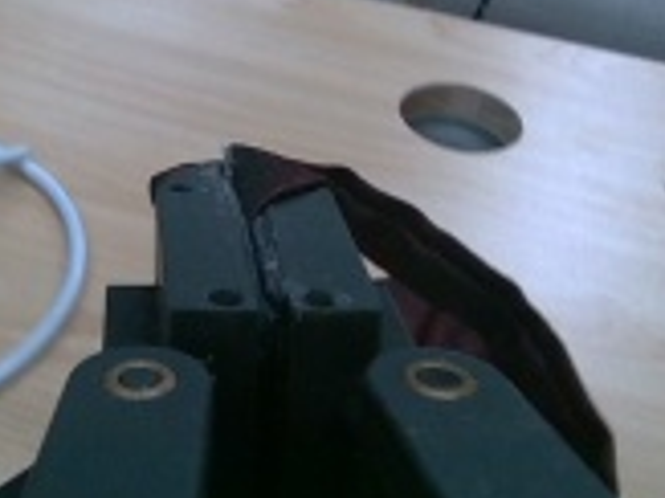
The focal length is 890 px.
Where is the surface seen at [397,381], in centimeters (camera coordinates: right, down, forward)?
(0.5, 1.0, 7.3)

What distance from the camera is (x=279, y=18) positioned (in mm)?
416

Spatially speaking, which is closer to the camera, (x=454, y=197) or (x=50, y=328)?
(x=50, y=328)

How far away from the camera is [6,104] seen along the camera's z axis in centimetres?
33.2

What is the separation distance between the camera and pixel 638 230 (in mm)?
341

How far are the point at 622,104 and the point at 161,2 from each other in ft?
0.683

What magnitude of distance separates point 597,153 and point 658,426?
0.433 ft

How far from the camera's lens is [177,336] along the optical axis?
7.7cm

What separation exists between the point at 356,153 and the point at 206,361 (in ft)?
0.908

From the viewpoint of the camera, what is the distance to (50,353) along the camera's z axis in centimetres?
25.5

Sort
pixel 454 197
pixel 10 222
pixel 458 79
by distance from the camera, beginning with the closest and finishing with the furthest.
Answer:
pixel 10 222
pixel 454 197
pixel 458 79

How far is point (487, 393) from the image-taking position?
0.239 feet

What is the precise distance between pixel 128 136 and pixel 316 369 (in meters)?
0.270

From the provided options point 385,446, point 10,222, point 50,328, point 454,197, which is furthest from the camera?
point 454,197

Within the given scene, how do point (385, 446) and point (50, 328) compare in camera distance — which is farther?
point (50, 328)

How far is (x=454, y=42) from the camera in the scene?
422mm

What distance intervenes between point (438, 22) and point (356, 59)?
0.058 metres

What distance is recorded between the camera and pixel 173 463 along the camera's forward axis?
0.197 ft

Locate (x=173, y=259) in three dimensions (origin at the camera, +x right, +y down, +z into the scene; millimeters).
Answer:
(-15, 1, 83)

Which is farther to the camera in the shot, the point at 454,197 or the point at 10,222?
the point at 454,197

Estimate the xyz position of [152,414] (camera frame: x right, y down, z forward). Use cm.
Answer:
(-1.3, 1.2, 6.5)

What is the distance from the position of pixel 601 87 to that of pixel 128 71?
0.206m

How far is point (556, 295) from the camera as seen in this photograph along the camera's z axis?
1.015 ft
